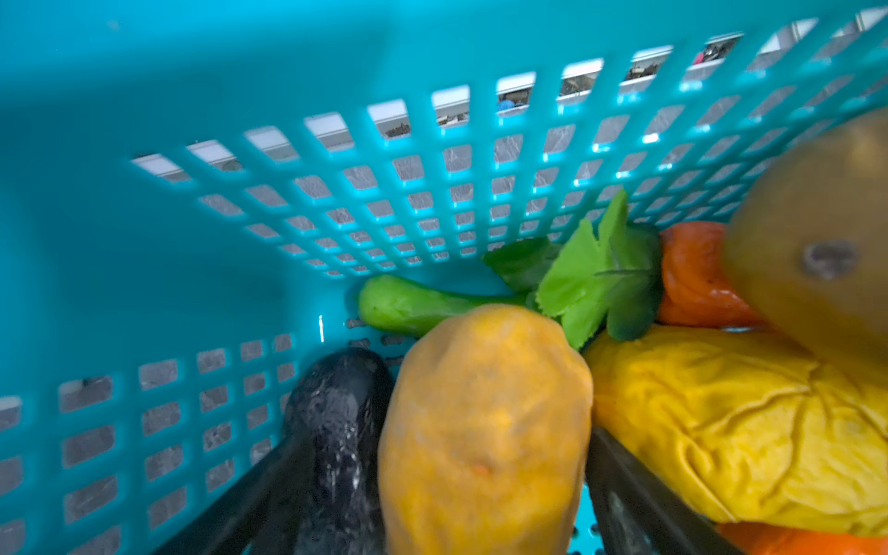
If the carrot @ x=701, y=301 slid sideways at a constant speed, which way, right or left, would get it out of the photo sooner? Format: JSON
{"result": "right"}
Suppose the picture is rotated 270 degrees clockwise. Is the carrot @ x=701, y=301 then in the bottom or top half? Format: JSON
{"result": "top"}
